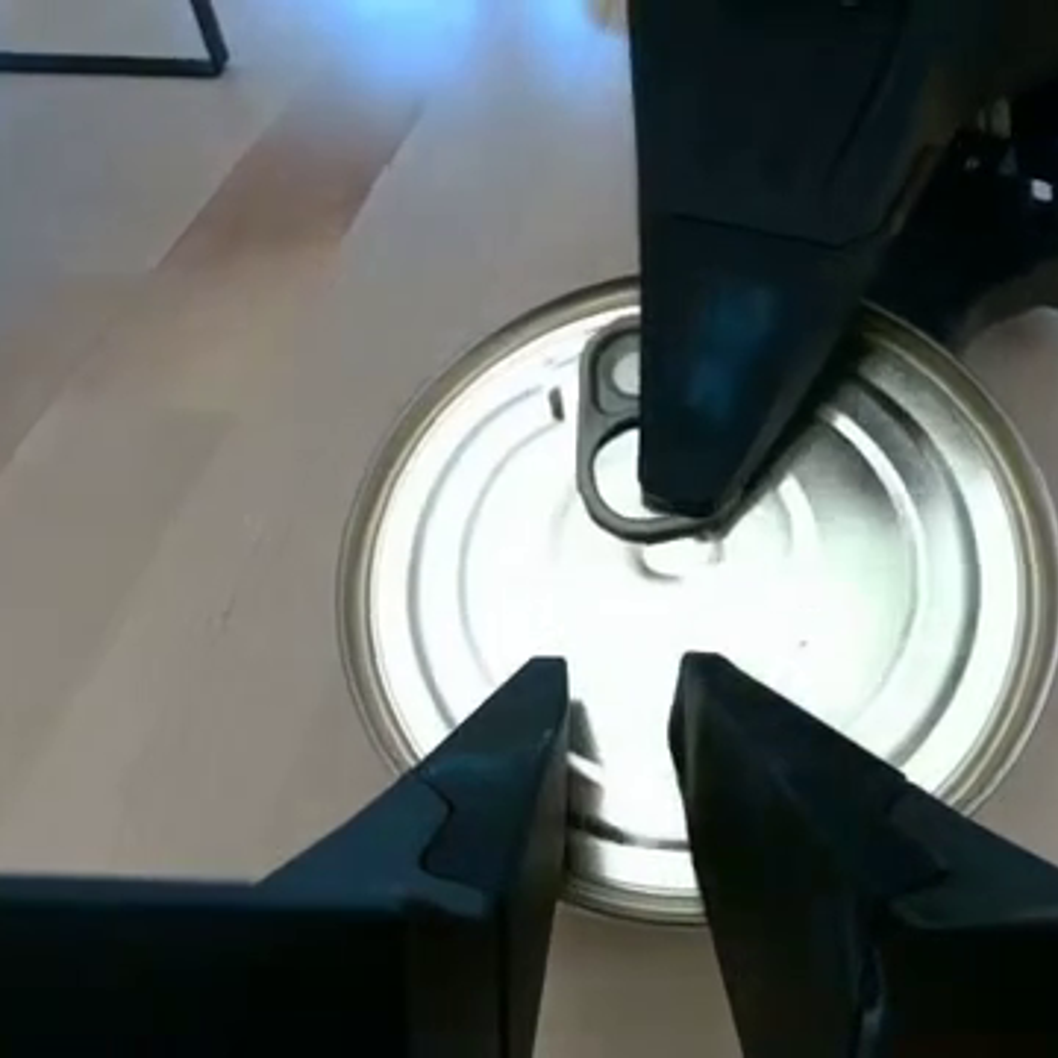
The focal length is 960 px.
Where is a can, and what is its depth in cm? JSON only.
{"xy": [871, 589], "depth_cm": 10.9}
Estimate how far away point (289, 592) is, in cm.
15.0
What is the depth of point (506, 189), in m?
0.208
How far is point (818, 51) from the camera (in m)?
0.097
